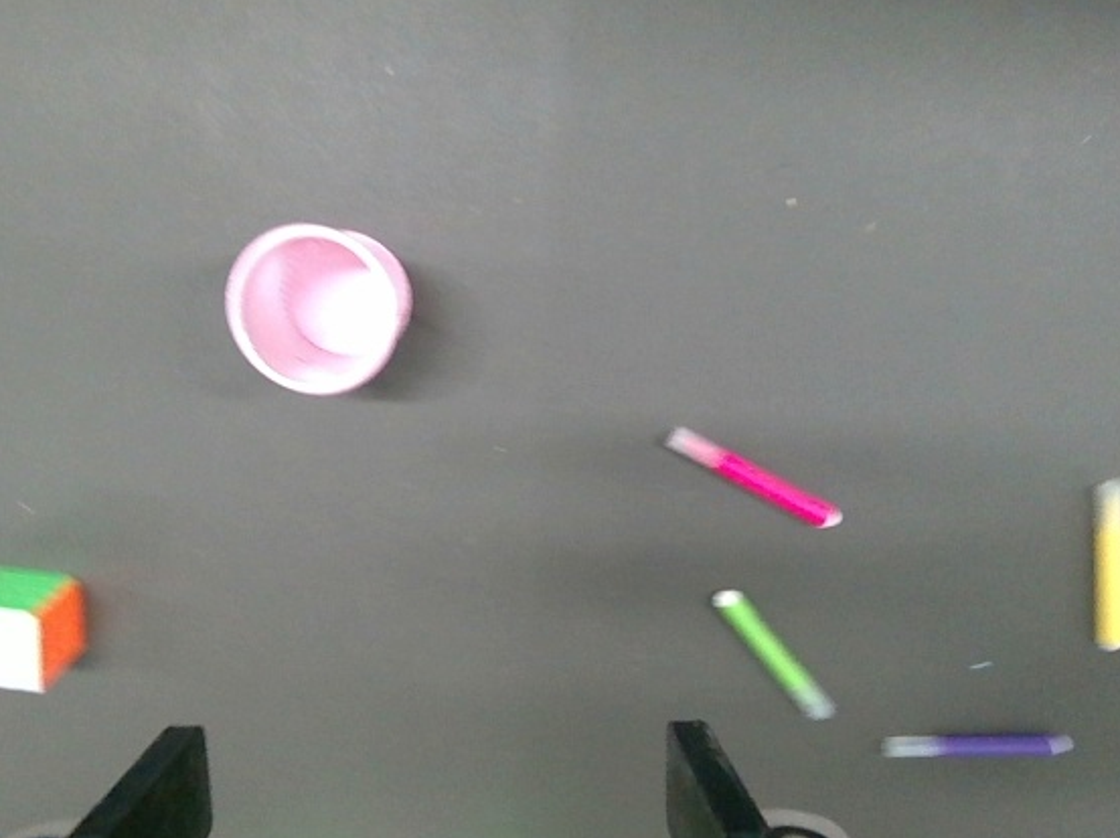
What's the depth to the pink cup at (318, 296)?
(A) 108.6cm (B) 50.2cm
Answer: (B)
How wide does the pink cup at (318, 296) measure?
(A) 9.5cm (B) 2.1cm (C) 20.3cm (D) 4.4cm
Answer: (A)
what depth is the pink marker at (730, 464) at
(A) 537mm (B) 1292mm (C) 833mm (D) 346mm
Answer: (A)
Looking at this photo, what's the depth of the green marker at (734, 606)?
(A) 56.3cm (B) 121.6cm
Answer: (A)
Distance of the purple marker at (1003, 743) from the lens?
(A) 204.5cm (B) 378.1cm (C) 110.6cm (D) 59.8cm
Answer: (D)
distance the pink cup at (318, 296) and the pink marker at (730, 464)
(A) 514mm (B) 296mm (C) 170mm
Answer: (B)
